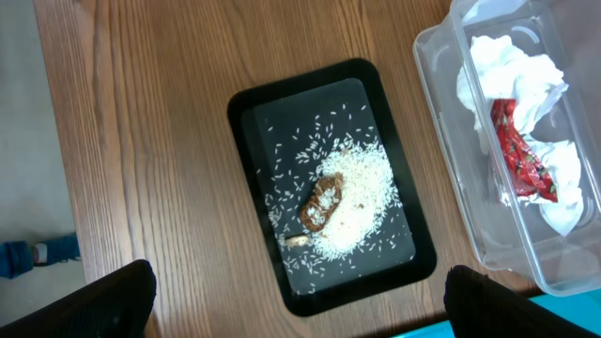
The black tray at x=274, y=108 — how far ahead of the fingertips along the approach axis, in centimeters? roughly 31.9 cm
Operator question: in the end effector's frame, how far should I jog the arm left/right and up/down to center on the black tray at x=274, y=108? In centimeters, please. left 3.5 cm / down 3.0 cm
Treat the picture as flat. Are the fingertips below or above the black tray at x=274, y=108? below
